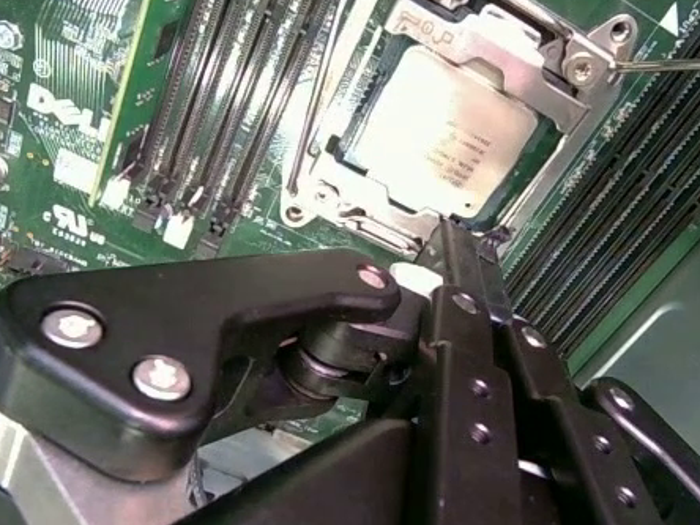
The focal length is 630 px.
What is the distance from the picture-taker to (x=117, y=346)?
73 mm

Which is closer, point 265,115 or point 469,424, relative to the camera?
point 469,424

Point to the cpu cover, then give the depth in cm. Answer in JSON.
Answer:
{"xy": [514, 44], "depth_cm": 16.2}

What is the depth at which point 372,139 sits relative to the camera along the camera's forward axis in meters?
0.182

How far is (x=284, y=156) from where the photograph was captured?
0.194 meters

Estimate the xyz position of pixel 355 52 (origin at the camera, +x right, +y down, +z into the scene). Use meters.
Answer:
(0.002, -0.057, 0.175)

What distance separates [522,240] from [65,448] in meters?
0.158

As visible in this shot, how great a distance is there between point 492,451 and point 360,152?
12.1 cm

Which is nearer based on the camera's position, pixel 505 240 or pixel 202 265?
pixel 202 265

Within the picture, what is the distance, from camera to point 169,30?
0.545 feet

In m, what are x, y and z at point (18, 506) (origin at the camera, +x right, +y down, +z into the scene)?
(-0.039, 0.029, 0.076)

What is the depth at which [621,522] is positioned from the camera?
0.073 metres

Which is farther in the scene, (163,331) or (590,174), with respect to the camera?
(590,174)

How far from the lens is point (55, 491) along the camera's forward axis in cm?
6.8

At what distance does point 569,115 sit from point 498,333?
0.079 meters

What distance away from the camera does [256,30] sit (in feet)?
0.576

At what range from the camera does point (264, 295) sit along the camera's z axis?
9.4 centimetres

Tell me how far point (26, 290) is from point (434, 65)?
12.5 centimetres
